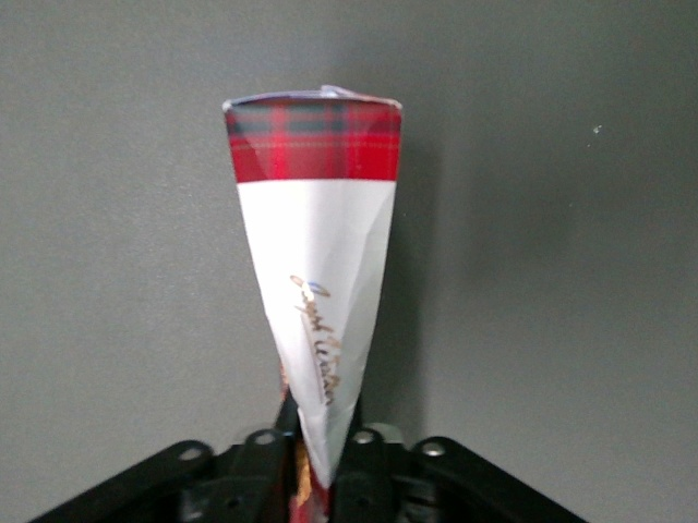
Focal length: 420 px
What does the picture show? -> A black gripper holds a tapered white wrapper with a red plaid band at the top, against a plain grey surface.
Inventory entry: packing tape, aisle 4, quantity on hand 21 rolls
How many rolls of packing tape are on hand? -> There are 21 rolls of packing tape on hand.
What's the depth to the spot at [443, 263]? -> About 20.7 centimetres.
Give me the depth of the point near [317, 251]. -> About 10.5 centimetres.
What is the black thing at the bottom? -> A robot gripper
